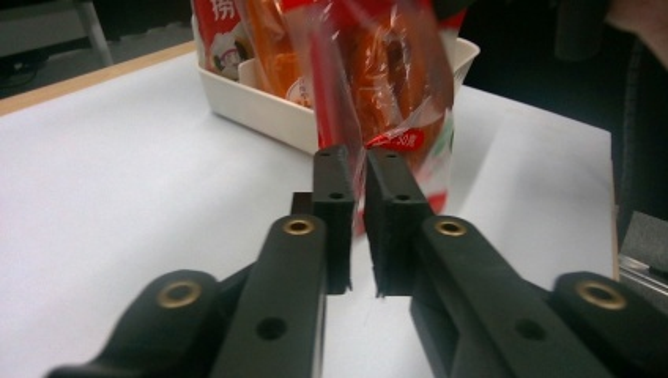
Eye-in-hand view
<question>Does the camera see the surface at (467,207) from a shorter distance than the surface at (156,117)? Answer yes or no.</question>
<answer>yes</answer>
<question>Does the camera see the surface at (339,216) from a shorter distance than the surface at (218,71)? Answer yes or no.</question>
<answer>yes</answer>
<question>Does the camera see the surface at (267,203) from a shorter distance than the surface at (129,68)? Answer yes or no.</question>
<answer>yes</answer>
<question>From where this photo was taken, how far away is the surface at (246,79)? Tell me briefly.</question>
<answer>Maybe 11.8 inches.</answer>
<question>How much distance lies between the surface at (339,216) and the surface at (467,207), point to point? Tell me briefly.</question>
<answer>Roughly 9.1 inches in a straight line.</answer>
